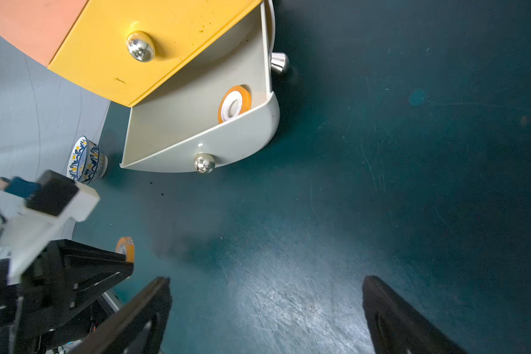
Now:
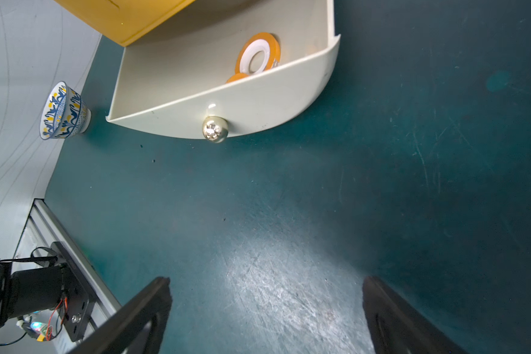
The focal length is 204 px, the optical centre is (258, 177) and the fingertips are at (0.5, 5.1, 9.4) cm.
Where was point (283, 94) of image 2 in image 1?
[247, 132]
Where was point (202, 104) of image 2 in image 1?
[193, 145]
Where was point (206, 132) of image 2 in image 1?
[197, 166]
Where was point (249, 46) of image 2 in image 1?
[227, 97]
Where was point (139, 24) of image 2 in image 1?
[140, 91]
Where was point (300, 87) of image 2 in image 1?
[258, 126]
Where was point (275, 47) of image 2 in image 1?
[246, 96]
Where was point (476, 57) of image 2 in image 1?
[400, 80]
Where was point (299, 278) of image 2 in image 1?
[286, 279]
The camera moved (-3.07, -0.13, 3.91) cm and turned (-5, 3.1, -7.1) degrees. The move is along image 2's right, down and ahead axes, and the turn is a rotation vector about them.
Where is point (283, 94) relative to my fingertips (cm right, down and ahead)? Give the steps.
Match in image 1: (247, 132)
Lens distortion: small
Without the rotation = (247, 132) rotated by (5, -3.1, 7.1) degrees = (242, 111)
Shift in x = 242 - 283 = -41 px
Pixels from centre = 242 - 258 = -16 px
Depth = (focal length * move right - pixels from centre * move ahead) / shift = (204 * (-3.07) - (-16) * 3.91) / (-41) = (-626.28 - (-62.56)) / (-41) = -563.72 / (-41) = 13.7 cm
Right of the camera: about 1.7 cm
Down from the camera: about -5.2 cm
From the fingertips = (right, down, depth) - fingertips = (1.7, -5.2, 13.7) - (0.5, 5.1, 9.4) = (1.2, -10.3, 4.3) cm
If I closed now, would that point be between the fingertips? no
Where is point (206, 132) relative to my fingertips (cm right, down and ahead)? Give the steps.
Match in image 1: (197, 166)
Lens distortion: small
Without the rotation = (197, 166) rotated by (5, -3.1, 7.1) degrees = (187, 139)
Shift in x = 187 - 206 = -19 px
Pixels from centre = 187 - 258 = -71 px
Depth = (focal length * move right - pixels from centre * move ahead) / shift = (204 * (-3.07) - (-71) * 3.91) / (-19) = (-626.28 - (-277.61)) / (-19) = -348.67 / (-19) = 18.4 cm
Right of the camera: about -4.7 cm
Down from the camera: about -3.8 cm
From the fingertips = (right, down, depth) - fingertips = (-4.7, -3.8, 18.4) - (0.5, 5.1, 9.4) = (-5.2, -8.9, 9.0) cm
If I closed now, would that point be between the fingertips? no
